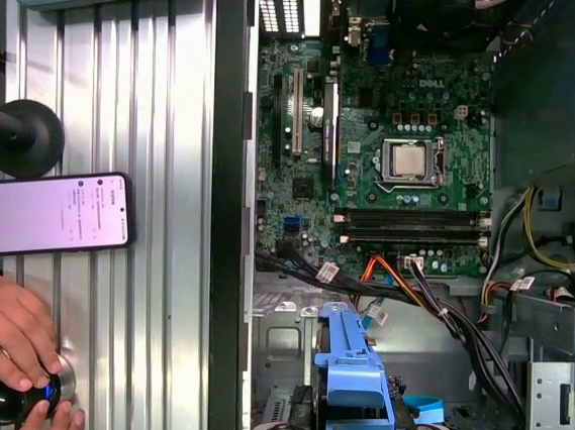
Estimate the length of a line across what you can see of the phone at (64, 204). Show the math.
True span ≈ 7.7 cm
Edge pixels: (63, 176), (67, 250)
Span in pixels = √((67 - 63)² + (250 - 176)²) = 74 px
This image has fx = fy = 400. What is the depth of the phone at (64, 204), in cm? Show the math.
Distance from the camera = focal length × true span / span in pixels = 400 × 7.7 / 74 = 41.6 cm
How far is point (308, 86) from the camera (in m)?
0.41
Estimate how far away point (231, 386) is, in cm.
25.7
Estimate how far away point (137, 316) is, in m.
0.43
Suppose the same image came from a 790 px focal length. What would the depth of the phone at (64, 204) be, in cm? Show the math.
Distance from the camera = focal length × true span / span in pixels = 790 × 7.7 / 74 = 82.2 cm
